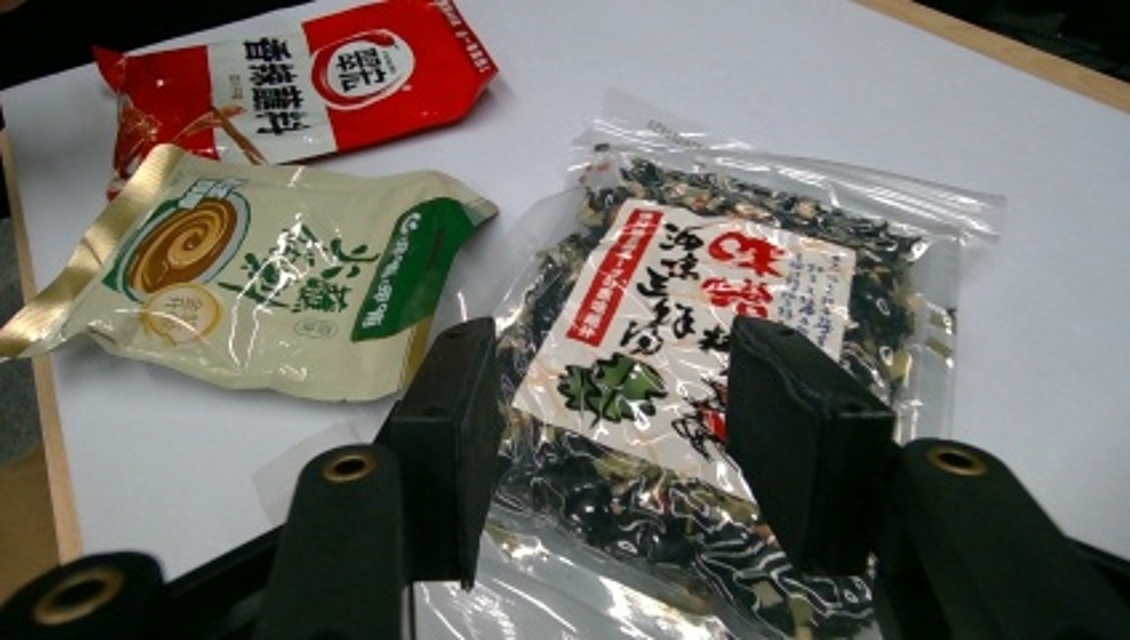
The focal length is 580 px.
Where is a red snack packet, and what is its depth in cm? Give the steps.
Pixel: (275, 100)
Endpoints: (119, 120), (490, 58)
Span in the image = sqrt((490 - 119)^2 + (120 - 58)^2) = 376 px
Real span ≈ 20.1 cm
Depth = focal length * real span / span in the image = 580 * 20.1 / 376 = 31.0 cm
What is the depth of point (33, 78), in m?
0.39
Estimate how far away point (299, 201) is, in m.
0.28
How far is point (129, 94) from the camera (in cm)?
31.9
